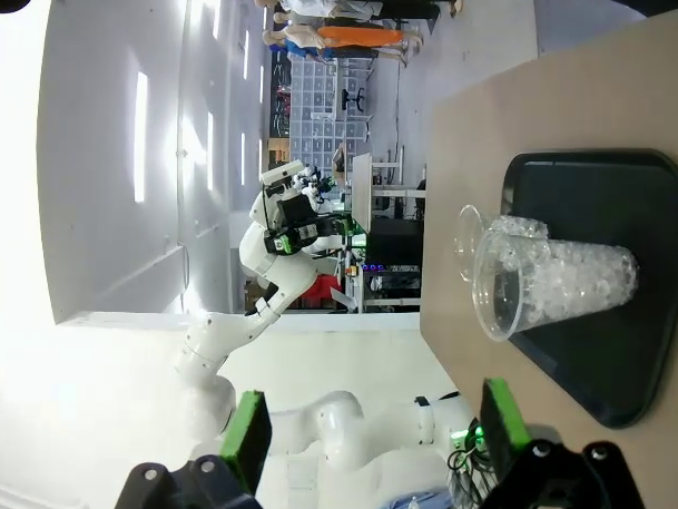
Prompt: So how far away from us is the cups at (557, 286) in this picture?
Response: 11.6 in

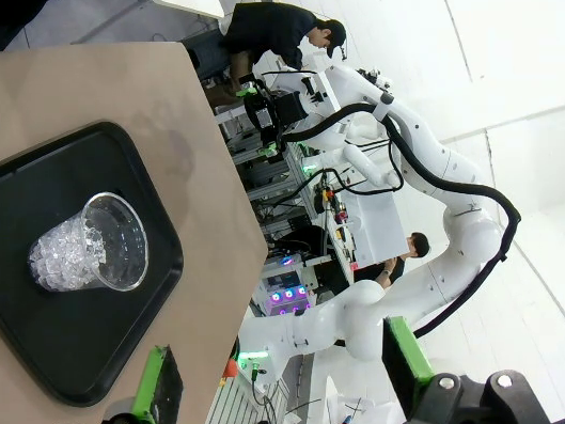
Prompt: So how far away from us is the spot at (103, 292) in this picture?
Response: 17.0 in

